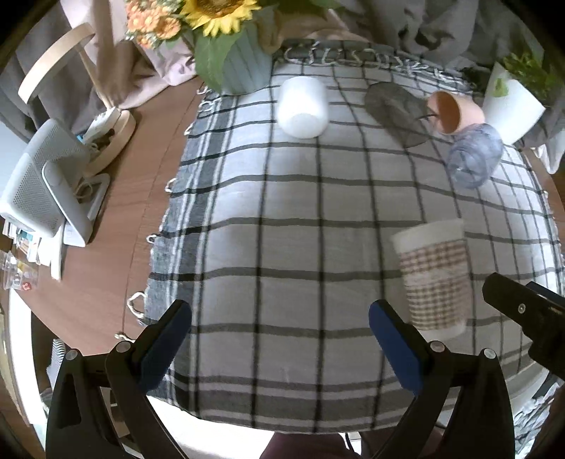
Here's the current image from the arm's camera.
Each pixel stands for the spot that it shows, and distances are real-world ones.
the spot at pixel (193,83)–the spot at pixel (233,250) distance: 43.4 cm
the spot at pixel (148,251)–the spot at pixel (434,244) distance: 29.9 cm
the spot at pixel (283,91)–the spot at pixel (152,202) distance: 22.6 cm
